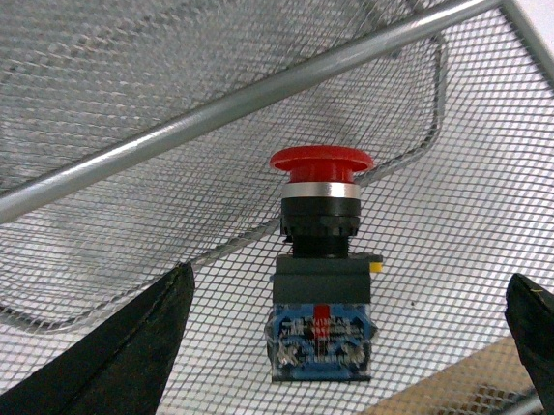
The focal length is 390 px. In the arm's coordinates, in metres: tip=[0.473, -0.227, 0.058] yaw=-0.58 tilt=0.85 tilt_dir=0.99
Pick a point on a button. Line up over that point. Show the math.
Button: pixel (318, 279)
Where the gripper would land: (335, 278)
Error right in the picture ≈ -0.006 m
Error up in the picture ≈ 0.000 m
Picture right, in the arm's axes = (cos(yaw), sin(yaw)) = (cos(-0.58), sin(-0.58)) = (0.836, -0.548)
Picture up, in the arm's axes = (-sin(yaw), cos(yaw)) = (0.548, 0.836)
Move = error right · picture right + error up · picture up = -0.006 · (0.836, -0.548) + 0.000 · (0.548, 0.836) = (-0.005, 0.003) m
New position = tip + move = (0.473, -0.227) + (-0.005, 0.003) = (0.468, -0.224) m
Distance to move = √((-0.005)² + 0.003²) = 0.006 m
Lined up before moving (within 0.02 m)? 0.006 < 0.02, so yes
